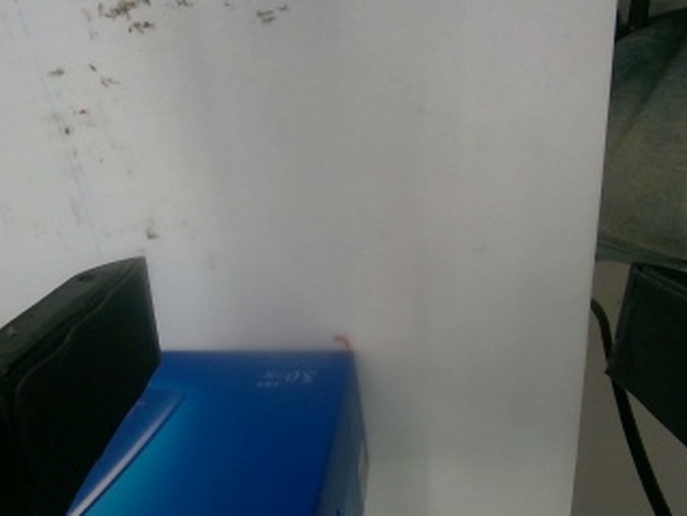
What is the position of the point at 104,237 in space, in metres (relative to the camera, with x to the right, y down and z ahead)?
(-0.153, -0.013, 0.294)

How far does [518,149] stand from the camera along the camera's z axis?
0.24m

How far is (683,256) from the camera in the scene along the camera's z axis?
377mm

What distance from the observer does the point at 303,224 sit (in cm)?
27.2

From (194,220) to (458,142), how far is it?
0.16m

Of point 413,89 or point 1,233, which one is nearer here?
point 413,89

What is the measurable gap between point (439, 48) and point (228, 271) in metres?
0.17

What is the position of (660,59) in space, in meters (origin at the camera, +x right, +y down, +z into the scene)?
(0.238, -0.149, 0.351)

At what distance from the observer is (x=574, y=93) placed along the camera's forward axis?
0.23 m

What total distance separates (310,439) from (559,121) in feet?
0.66

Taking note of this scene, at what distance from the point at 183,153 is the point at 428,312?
6.73 inches

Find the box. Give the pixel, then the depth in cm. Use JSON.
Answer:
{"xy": [247, 428], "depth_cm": 23.7}

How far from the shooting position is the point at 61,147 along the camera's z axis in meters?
0.27

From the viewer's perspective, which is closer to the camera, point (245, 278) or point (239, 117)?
point (239, 117)

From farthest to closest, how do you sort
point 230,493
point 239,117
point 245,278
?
point 245,278 > point 239,117 > point 230,493

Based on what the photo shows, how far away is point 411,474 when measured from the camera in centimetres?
33.3

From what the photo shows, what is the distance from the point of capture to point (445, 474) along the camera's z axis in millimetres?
328

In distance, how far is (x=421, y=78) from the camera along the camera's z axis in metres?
0.23
